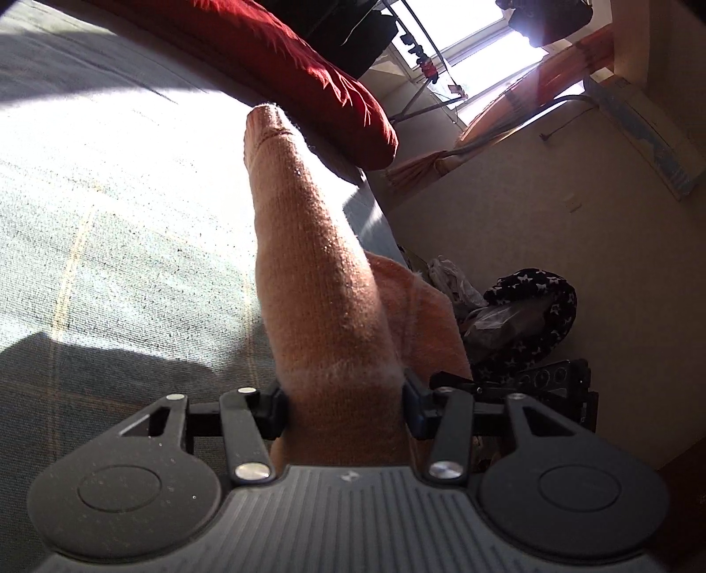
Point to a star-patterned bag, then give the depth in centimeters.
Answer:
(534, 318), 111.4 centimeters

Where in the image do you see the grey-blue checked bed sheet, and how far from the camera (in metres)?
(110, 228), 0.197 metres

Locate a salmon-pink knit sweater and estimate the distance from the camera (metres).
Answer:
[309,246], 0.120 metres

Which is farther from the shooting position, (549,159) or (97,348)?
(549,159)

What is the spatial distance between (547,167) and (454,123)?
2.638ft

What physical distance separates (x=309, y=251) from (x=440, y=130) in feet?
7.861

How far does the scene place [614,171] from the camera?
50.62 inches

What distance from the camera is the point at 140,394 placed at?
0.531 feet

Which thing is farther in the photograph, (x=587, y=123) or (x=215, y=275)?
(x=587, y=123)

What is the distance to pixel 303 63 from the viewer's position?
641 millimetres

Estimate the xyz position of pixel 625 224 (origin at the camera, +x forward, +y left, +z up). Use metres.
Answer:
(1.239, -1.445, 0.386)

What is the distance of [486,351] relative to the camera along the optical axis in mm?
1238

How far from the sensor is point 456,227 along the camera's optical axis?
181.3 cm

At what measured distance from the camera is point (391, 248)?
2.661 ft

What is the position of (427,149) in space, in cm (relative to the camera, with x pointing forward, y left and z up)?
(211.9, -54.9, 105.3)

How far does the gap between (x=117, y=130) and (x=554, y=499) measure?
1.314 ft

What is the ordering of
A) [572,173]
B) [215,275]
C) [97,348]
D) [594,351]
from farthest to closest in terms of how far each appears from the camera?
[572,173], [594,351], [215,275], [97,348]

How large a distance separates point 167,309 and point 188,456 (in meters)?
0.178

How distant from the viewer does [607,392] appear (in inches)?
45.93

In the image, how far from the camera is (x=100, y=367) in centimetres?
14.8
